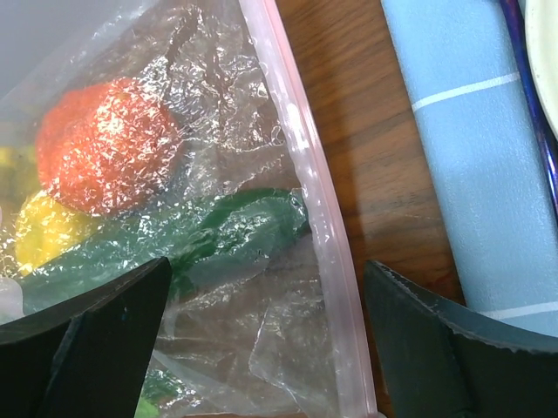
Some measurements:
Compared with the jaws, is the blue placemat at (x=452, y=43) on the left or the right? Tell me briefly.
Right for the blue placemat.

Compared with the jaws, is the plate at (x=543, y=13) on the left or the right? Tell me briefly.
The plate? right.

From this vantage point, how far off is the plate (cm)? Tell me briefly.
Roughly 10.9 centimeters.

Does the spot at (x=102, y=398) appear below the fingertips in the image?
Yes.

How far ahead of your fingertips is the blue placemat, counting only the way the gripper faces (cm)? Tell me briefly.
Something like 5.5 centimeters.

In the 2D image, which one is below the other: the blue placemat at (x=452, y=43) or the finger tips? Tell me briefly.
The finger tips appear below the blue placemat at (x=452, y=43) in the 2D image.

